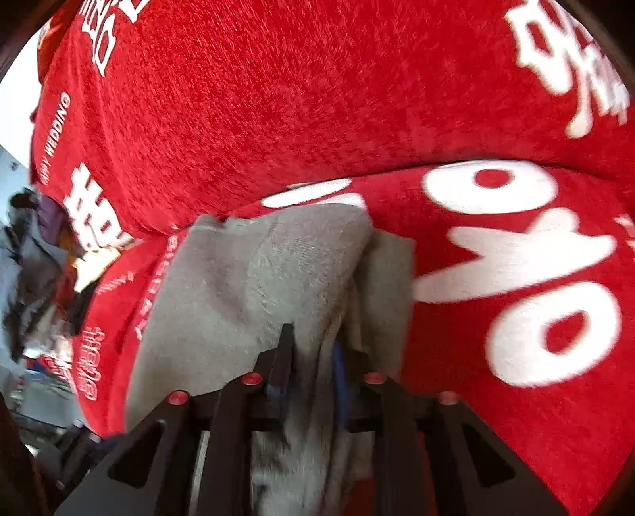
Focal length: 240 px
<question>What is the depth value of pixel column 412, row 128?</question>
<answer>14.9 cm</answer>
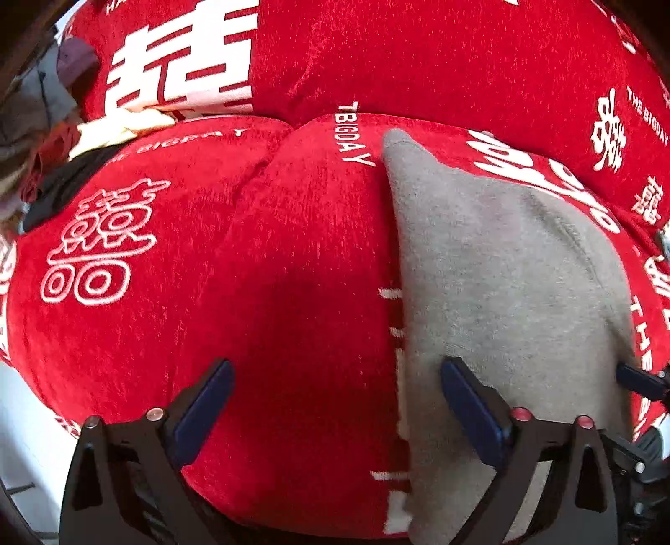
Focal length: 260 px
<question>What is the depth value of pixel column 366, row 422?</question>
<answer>12.8 cm</answer>
